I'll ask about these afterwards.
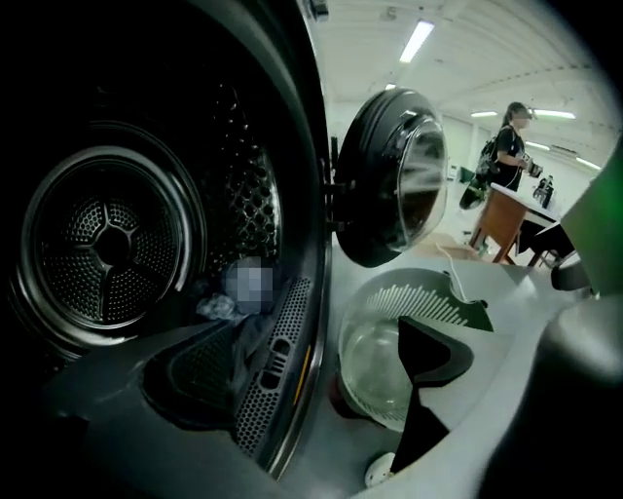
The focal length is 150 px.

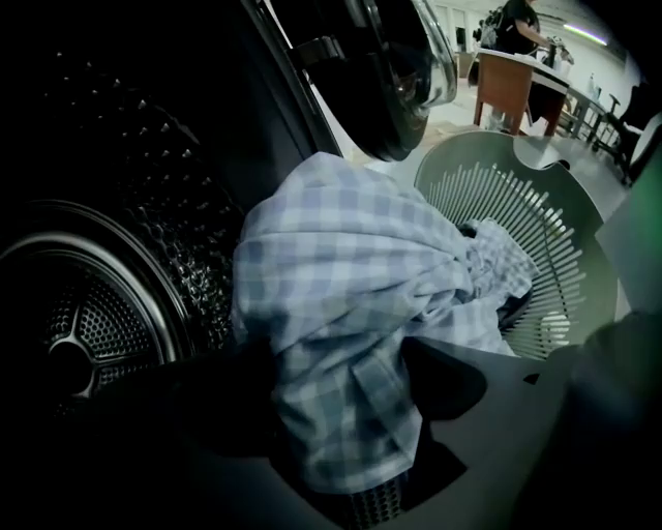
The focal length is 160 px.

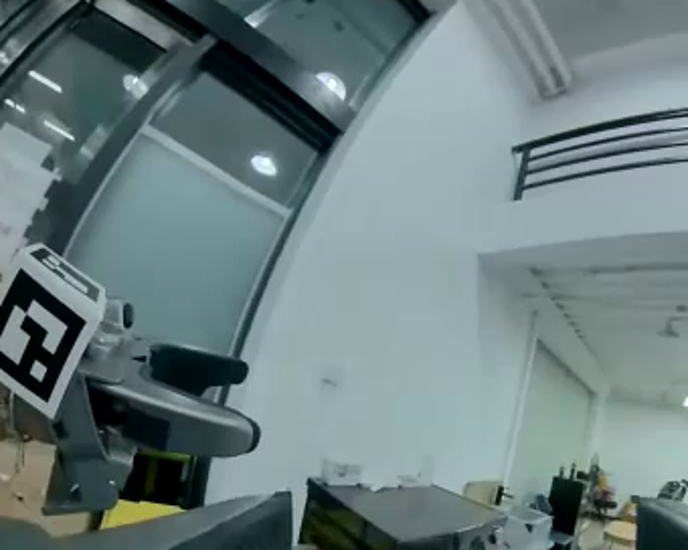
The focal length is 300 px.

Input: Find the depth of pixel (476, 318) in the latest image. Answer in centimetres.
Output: 206.6 cm
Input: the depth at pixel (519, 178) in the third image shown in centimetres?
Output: 239.4 cm
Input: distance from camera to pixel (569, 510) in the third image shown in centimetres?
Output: 200.6 cm
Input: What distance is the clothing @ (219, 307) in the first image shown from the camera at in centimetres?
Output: 28.9 cm
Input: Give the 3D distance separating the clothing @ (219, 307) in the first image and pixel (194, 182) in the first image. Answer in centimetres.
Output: 38.7 cm
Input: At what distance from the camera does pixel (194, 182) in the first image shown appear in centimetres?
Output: 36.6 cm
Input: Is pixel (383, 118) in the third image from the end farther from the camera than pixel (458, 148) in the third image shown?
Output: no
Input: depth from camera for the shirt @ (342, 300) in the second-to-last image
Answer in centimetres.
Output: 8.6 cm
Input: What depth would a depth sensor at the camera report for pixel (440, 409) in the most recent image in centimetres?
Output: 173.7 cm
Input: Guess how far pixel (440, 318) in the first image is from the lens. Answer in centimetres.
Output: 32.6 cm
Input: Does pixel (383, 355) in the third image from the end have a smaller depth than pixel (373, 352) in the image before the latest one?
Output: no
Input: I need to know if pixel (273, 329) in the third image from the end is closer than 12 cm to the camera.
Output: no
